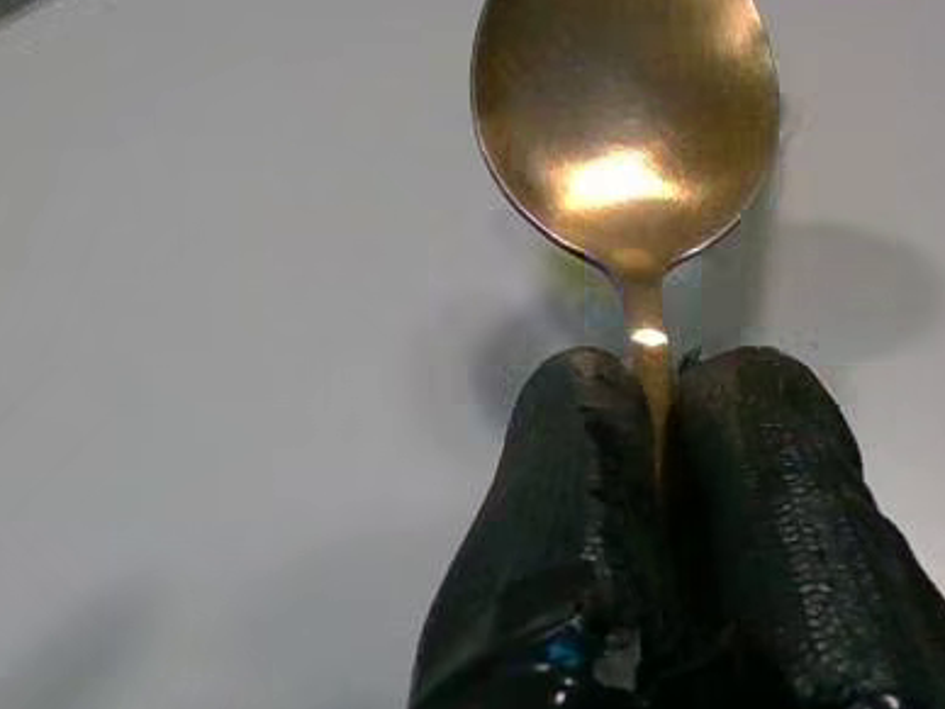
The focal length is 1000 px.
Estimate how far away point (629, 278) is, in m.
0.127
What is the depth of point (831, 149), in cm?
40.4
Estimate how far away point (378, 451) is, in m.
0.286
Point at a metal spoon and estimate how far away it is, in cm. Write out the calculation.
Position in the image: (624, 88)
Edge pixels: (531, 221), (776, 80)
Span in the image = √((776 − 531)² + (221 − 80)²) = 283 px
Physical span ≈ 3.8 cm
Depth = focal length × physical span ÷ span in the image = 1000 × 3.8 ÷ 283 = 13.4 cm
